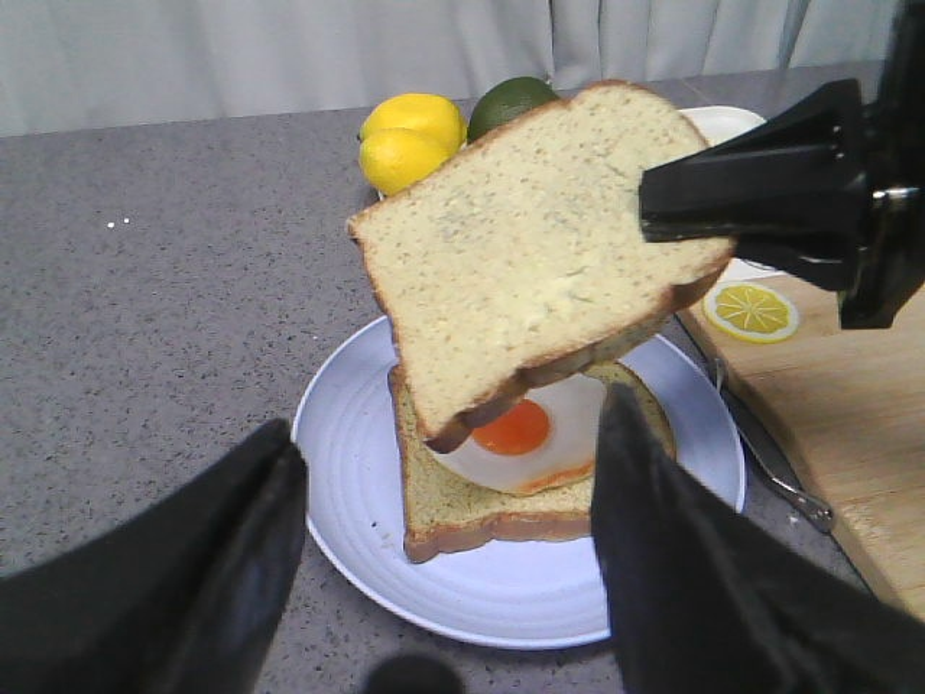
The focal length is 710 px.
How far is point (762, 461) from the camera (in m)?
0.37
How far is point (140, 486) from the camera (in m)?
0.37
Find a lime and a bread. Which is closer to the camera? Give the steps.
Lime: at (518, 94), depth ≈ 59.2 cm
Bread: at (515, 273), depth ≈ 27.9 cm
Compare the depths: 27.9 < 59.2
Answer: bread
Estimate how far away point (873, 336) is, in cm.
43.3
